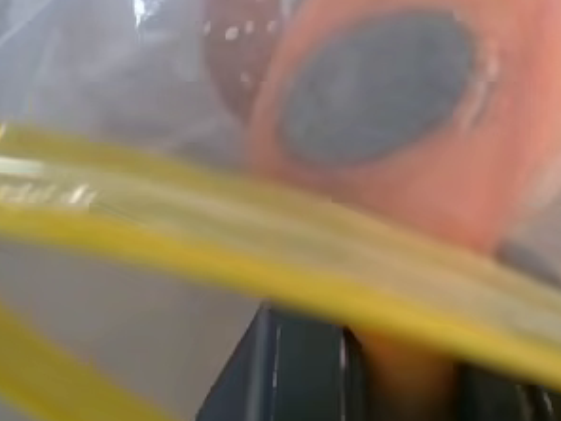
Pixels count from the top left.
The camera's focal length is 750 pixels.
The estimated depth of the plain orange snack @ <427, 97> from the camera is 3 inches.
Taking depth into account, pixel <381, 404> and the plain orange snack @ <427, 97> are 1 inch apart.
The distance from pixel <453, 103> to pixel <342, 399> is 1 inch.
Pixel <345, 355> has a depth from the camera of 3 inches.
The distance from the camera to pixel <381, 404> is 3 inches.
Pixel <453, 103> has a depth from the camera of 3 inches.
